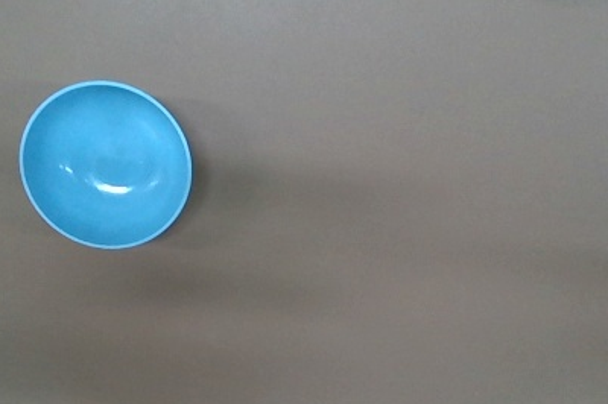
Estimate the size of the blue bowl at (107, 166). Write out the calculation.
Real size: about 13.3 cm
Opposite edges: (20, 164), (190, 164)
Size in pixels = 190 - 20 = 170 px
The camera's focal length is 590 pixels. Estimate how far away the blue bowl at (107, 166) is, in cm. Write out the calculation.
Depth = focal length * real size / size in pixels = 590 * 13.3 / 170 = 46.2 cm
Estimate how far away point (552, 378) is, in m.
0.61
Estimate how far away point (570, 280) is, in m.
0.57
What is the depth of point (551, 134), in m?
0.53
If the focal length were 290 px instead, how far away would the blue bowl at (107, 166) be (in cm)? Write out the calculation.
Depth = focal length * real size / size in pixels = 290 * 13.3 / 170 = 22.7 cm
